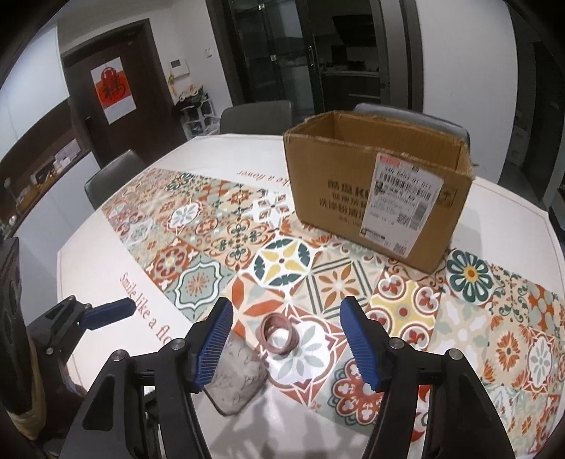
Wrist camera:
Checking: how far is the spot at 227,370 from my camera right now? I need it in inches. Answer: 7.6 in
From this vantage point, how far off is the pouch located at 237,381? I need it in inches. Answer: 7.2 in
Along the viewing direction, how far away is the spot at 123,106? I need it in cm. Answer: 131.6 cm
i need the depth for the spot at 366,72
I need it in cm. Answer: 216.8 cm
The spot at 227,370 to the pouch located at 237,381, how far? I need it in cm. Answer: 1.7 cm
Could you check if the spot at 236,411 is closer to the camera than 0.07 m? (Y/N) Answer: N
